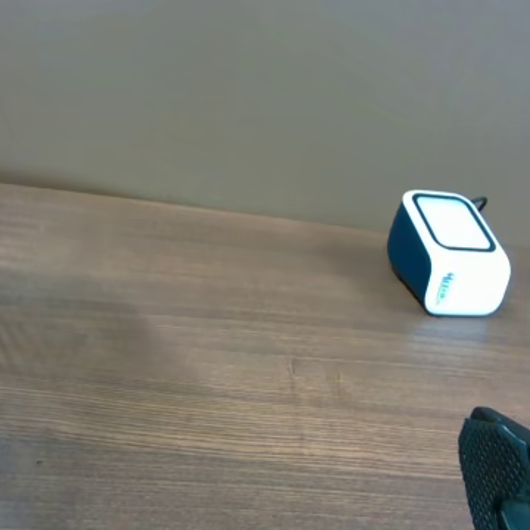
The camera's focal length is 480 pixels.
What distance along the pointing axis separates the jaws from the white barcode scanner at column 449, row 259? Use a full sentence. The along-axis distance from the fingertips to the white barcode scanner at column 449, row 259 works out to 34.2 cm.
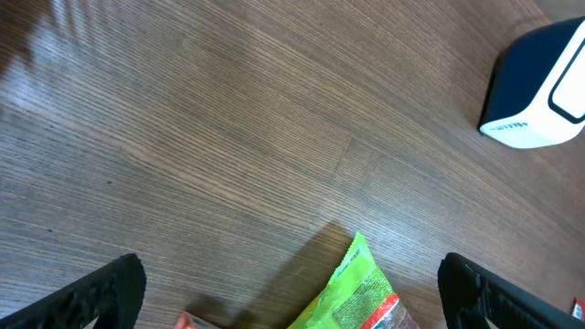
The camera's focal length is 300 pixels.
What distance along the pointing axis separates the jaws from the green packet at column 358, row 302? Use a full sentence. The along-axis distance from the fingertips to the green packet at column 358, row 302 works out to 10.5 cm.
